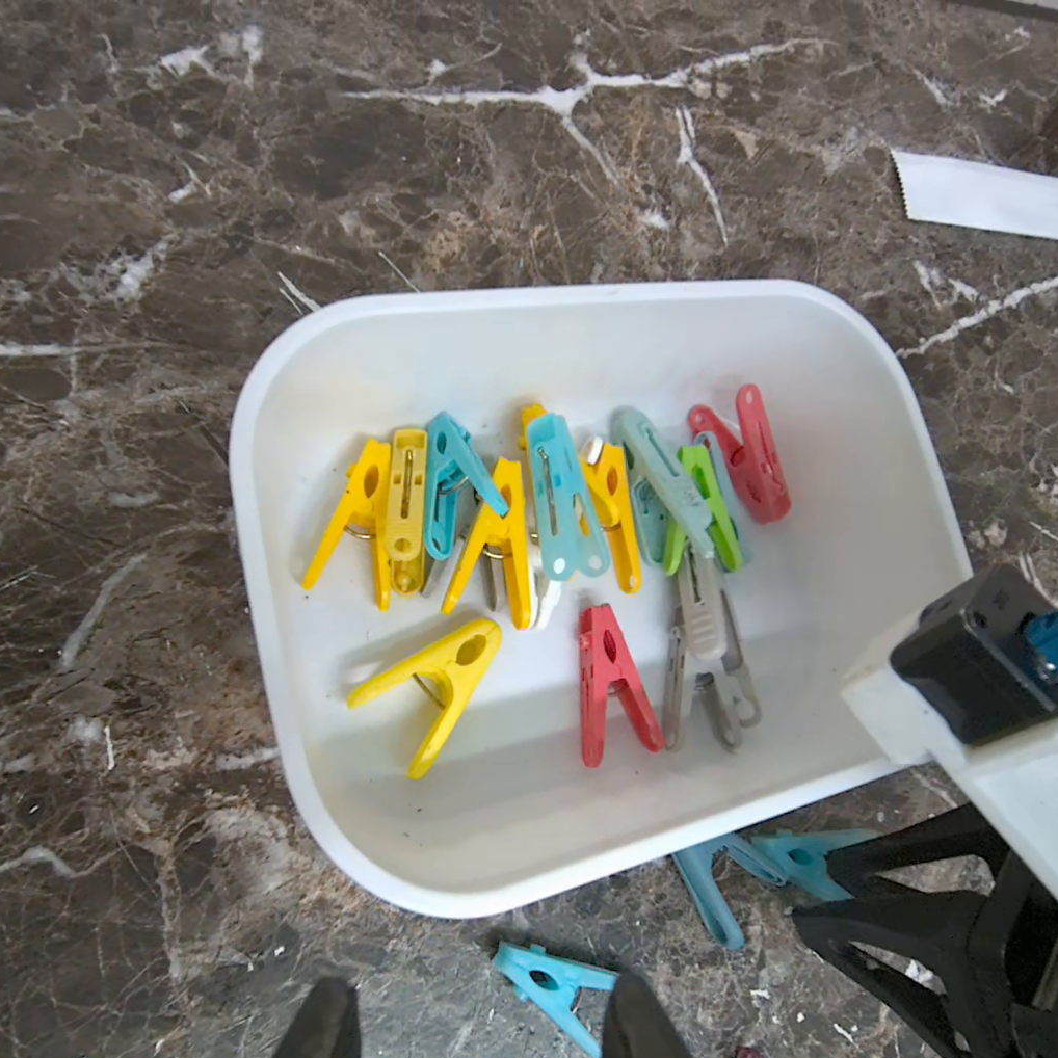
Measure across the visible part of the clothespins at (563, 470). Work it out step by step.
True size ≈ 5.3 cm
Endpoints: (555, 413), (579, 573)
Size in the image = √((579 − 555)² + (573 − 413)²) = 162 px
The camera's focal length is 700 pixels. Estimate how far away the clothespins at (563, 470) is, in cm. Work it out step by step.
Distance from the camera = focal length × true size / size in the image = 700 × 5.3 / 162 = 22.9 cm
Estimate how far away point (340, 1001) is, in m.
0.089
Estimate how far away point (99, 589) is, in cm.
22.4
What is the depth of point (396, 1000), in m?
0.228
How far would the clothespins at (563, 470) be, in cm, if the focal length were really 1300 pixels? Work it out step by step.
Distance from the camera = focal length × true size / size in the image = 1300 × 5.3 / 162 = 42.5 cm
